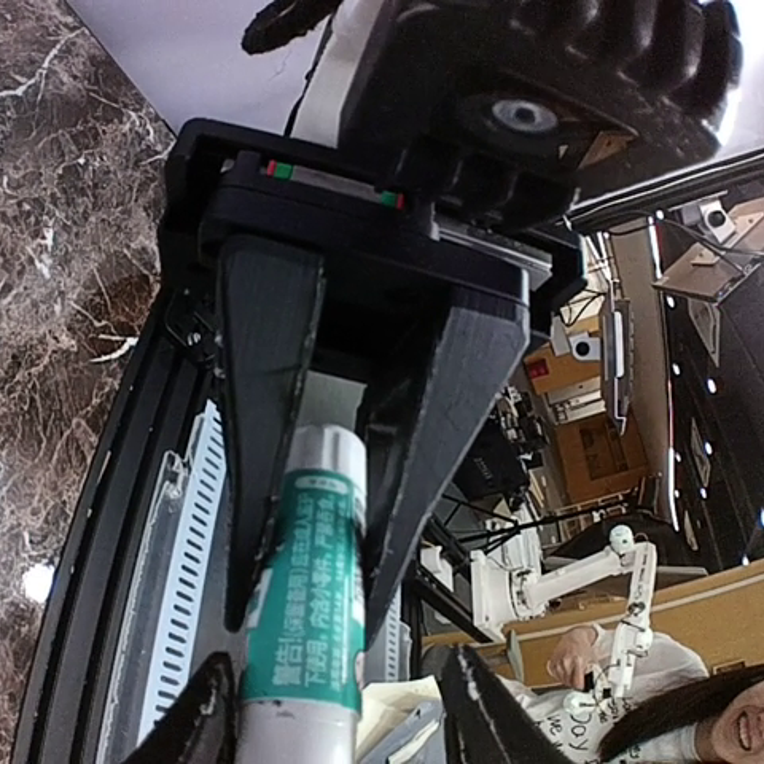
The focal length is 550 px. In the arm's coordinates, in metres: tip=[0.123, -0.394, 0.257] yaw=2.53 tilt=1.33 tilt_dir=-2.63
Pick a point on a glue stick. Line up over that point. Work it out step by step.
Glue stick: pixel (306, 611)
Spot straight below the gripper: (343, 673)
Offset right in the image ≈ -0.010 m
Offset up in the image ≈ 0.010 m
Image right, in the arm's axes = (cos(yaw), sin(yaw)) = (cos(2.53), sin(2.53)) = (-0.819, 0.574)
Image up, in the arm's axes = (-sin(yaw), cos(yaw)) = (-0.574, -0.819)
Move = offset right × image right + offset up × image up = -0.010 × (-0.819, 0.574) + 0.010 × (-0.574, -0.819) = (0.002, -0.014) m
New position = tip + move = (0.123, -0.394) + (0.002, -0.014) = (0.125, -0.408) m
Distance to move = √(0.002² + (-0.014)²) = 0.014 m
Lined up before the move (within 0.02 m)? 0.014 < 0.02, so yes
